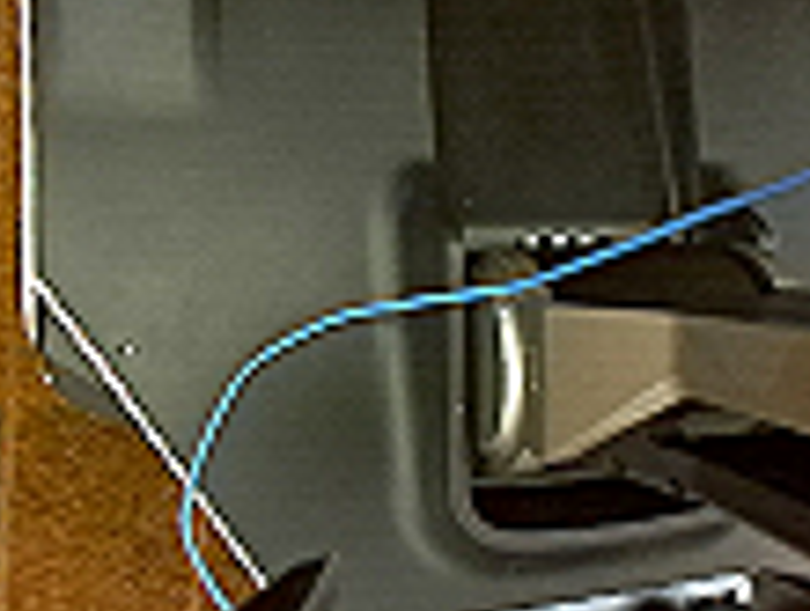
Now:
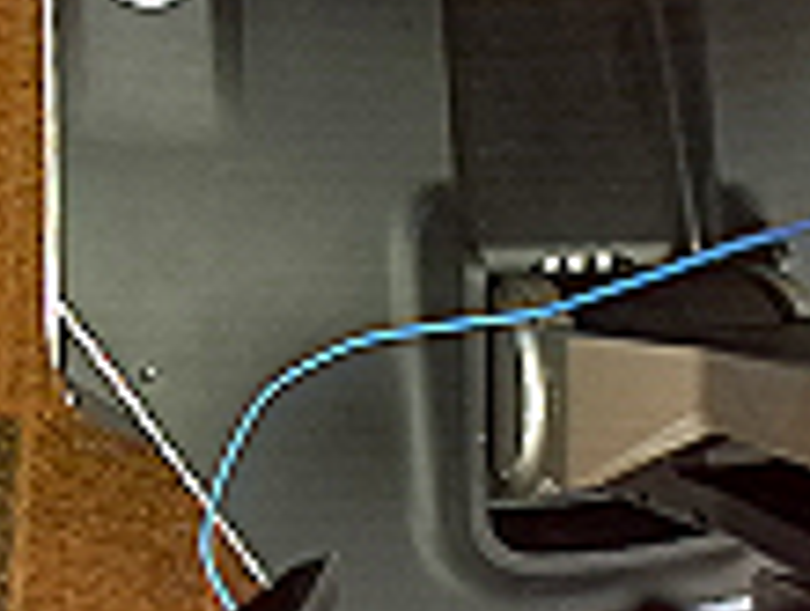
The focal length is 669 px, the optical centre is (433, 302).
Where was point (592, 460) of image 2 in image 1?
[569, 430]
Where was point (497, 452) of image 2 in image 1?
[476, 430]
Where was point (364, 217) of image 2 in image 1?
[344, 194]
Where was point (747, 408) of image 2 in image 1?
[722, 370]
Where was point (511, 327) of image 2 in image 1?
[489, 303]
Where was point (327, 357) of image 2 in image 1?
[304, 334]
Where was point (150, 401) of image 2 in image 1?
[128, 378]
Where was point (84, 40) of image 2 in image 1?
[62, 13]
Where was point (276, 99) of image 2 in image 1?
[255, 76]
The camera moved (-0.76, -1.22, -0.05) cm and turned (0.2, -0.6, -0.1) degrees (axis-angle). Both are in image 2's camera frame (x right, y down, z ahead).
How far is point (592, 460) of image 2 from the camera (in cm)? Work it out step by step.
Match in image 1: (569, 430)
Lens distortion: small
With the camera's turn undone = (569, 430) rotated by (-0.2, 0.6, 0.1) degrees = (576, 433)
Parallax in y = 433 - 460 = -27 px
Pixels from centre = 433 - 302 = 131 px
Depth = (focal length * move down - pixels from centre * move ahead) / parallax = (669 * (-1.22) - 131 * (-0.05)) / (-27) = (-816.18 - (-6.55)) / (-27) = -809.63 / (-27) = 30.0 cm
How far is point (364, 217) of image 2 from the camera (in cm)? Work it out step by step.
Match in image 1: (344, 194)
Lens distortion: small
With the camera's turn undone = (344, 194) rotated by (-0.2, 0.6, 0.1) degrees = (351, 196)
Parallax in y = 196 - 217 = -21 px
Pixels from centre = 196 - 302 = -106 px
Depth = (focal length * move down - pixels from centre * move ahead) / parallax = (669 * (-1.22) - (-106) * (-0.05)) / (-21) = (-816.18 - 5.3) / (-21) = -821.48 / (-21) = 39.1 cm
